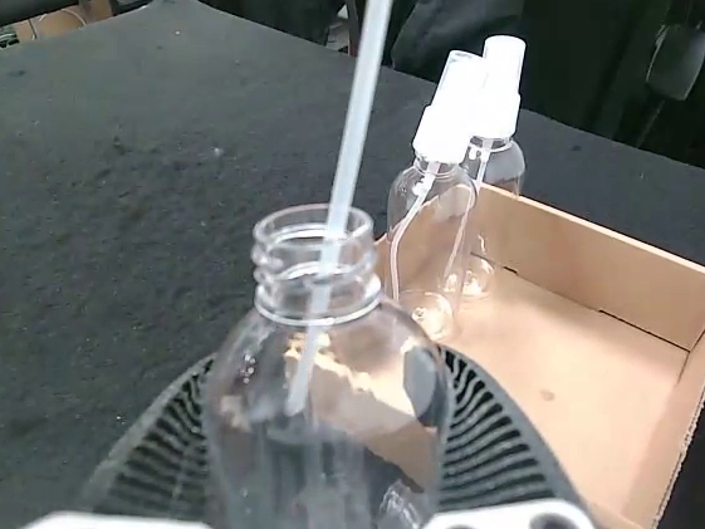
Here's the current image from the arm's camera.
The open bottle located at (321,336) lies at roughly 10 cm from the camera.
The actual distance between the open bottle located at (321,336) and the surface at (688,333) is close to 26 cm.
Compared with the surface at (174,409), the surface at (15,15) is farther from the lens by 133 cm.
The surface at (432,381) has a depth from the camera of 10 cm.
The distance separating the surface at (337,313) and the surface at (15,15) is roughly 170 cm.
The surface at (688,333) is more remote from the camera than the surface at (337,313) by 19 cm.
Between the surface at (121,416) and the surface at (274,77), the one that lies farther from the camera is the surface at (274,77).
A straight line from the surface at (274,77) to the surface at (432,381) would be 43 cm long.
